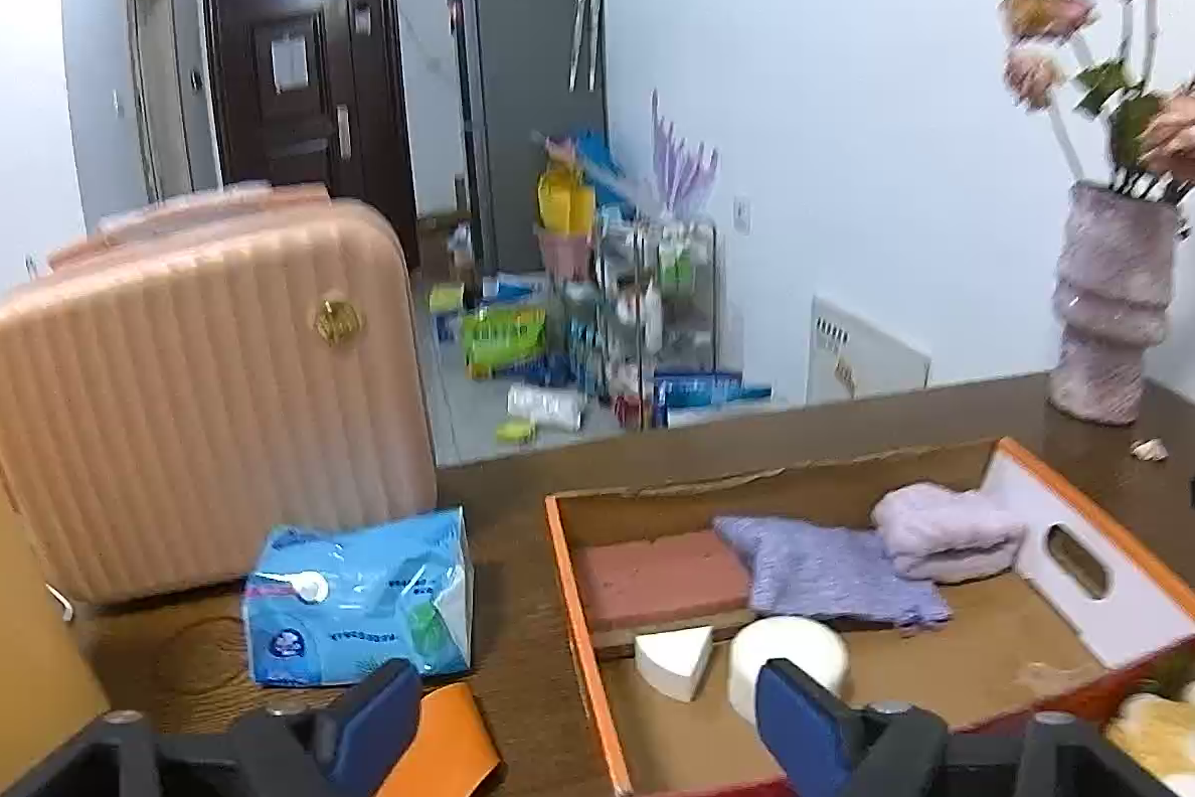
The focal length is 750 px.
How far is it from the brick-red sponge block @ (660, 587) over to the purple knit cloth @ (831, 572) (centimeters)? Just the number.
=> 10.2
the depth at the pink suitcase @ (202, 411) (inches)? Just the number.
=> 16.6
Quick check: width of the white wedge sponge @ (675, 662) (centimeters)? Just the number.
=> 3.9
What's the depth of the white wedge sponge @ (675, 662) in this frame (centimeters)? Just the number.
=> 38.7
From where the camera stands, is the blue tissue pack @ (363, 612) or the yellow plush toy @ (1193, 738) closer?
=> yellow plush toy
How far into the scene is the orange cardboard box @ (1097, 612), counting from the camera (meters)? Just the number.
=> 0.382
